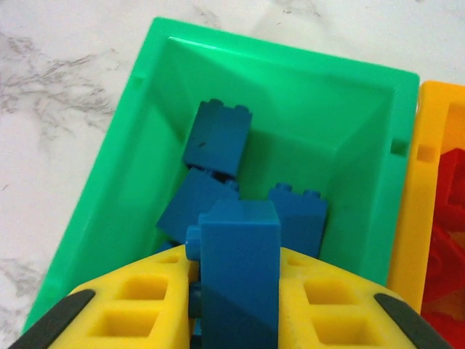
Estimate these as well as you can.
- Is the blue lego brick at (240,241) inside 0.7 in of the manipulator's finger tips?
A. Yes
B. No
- B. No
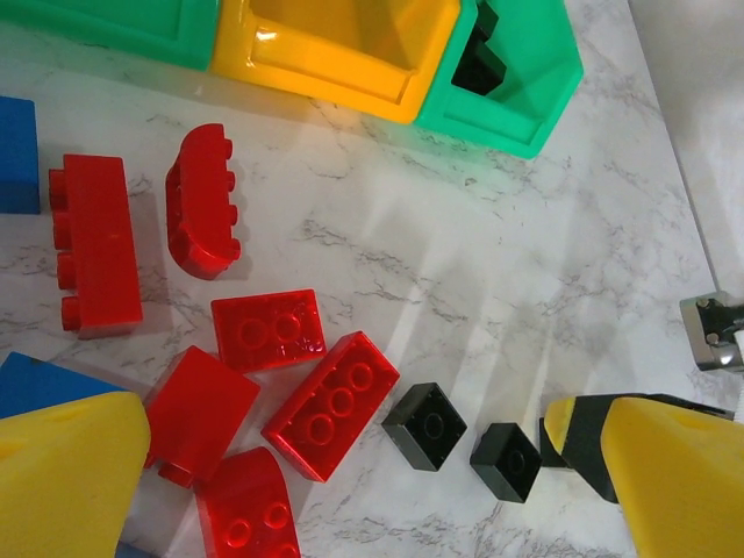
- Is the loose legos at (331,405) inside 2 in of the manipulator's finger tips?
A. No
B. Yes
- A. No
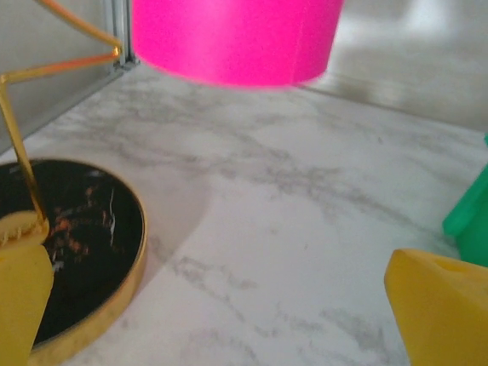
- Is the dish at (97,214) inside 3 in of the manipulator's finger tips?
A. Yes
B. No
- B. No
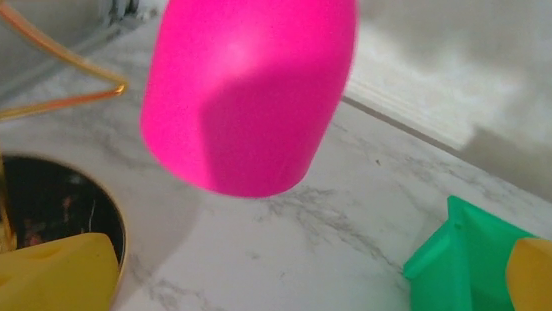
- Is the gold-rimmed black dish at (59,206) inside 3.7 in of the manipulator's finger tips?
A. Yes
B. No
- B. No
